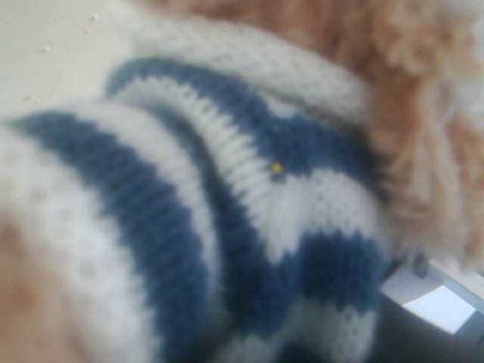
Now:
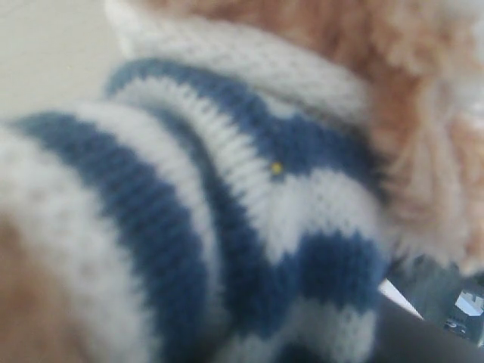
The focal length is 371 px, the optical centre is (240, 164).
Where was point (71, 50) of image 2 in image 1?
out of view
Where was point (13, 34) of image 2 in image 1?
out of view
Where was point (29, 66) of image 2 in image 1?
out of view
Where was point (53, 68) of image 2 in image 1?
out of view
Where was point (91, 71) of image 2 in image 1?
out of view
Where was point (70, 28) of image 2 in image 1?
out of view
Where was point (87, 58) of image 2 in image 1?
out of view
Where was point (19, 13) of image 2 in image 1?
out of view
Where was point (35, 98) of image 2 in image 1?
out of view
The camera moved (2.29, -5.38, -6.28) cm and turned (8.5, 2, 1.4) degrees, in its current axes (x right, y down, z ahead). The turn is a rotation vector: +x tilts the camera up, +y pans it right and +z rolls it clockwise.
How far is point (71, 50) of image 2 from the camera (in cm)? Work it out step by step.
Match in image 1: out of view, so can't triangulate
Estimated depth ≈ 19.6 cm
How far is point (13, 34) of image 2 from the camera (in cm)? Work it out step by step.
Match in image 1: out of view, so can't triangulate
Estimated depth ≈ 18.0 cm
